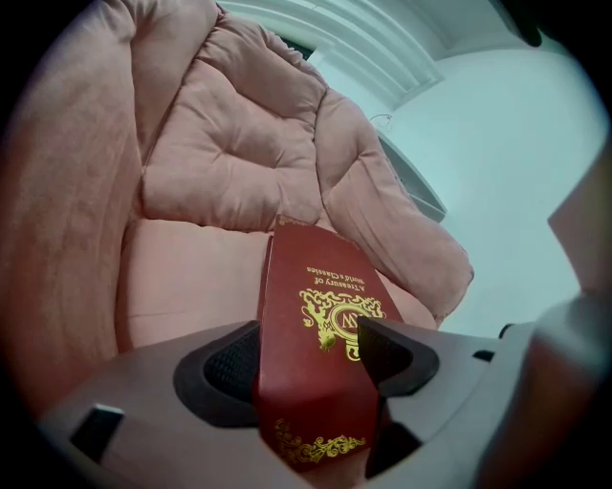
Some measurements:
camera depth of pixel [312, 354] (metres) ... 0.078
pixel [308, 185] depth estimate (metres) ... 0.319
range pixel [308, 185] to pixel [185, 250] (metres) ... 0.275
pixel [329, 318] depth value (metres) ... 0.102
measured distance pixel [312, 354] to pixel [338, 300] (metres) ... 0.049
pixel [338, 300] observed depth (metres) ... 0.114
